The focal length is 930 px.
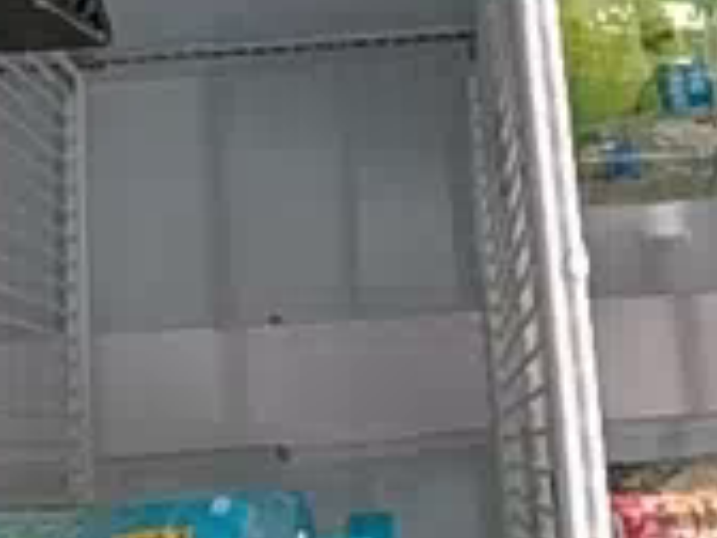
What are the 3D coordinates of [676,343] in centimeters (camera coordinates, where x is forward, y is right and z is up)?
(61.4, 21.7, -5.1)

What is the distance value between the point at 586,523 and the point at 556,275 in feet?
0.257

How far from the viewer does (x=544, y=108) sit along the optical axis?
0.305 m

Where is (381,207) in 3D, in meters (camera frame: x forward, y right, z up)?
(0.671, 0.018, 0.044)

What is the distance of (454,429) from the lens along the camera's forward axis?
617 mm

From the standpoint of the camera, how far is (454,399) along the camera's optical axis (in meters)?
0.623

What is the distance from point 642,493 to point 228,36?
0.431 meters

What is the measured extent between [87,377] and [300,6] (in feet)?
0.931

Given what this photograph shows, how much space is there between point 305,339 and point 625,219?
24.2 cm

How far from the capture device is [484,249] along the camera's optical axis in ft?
2.082

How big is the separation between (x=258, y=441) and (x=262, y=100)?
0.808 feet

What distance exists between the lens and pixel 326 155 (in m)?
0.681

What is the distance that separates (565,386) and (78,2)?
179 mm

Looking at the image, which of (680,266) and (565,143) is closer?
(565,143)

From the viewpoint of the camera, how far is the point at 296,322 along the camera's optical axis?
66.1 cm

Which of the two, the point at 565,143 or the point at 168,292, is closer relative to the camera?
the point at 565,143

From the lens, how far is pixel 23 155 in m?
0.664

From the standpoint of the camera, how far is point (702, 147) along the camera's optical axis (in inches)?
18.55

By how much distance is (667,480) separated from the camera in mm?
340

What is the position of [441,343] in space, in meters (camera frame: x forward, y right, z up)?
(0.631, 0.058, -0.051)

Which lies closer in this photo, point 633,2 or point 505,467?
point 633,2
